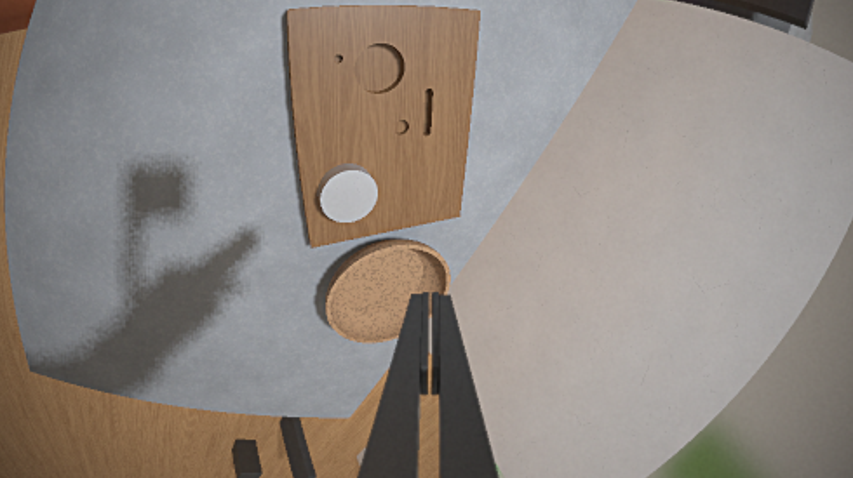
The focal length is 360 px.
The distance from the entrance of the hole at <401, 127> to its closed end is 0.6cm.
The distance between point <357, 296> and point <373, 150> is 18.7cm.
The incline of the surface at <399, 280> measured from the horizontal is 0 degrees.
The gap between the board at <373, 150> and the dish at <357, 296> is 0.9cm.
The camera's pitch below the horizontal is 46 degrees.
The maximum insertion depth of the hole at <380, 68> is 1.0cm.
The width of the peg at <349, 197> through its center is 5.2cm.
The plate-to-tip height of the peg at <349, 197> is 1.5cm.
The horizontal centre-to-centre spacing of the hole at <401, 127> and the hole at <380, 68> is 5.8cm.
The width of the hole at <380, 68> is 4.3cm.
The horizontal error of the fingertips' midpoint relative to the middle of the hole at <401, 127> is 7.7cm.
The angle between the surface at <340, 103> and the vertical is 90 degrees.
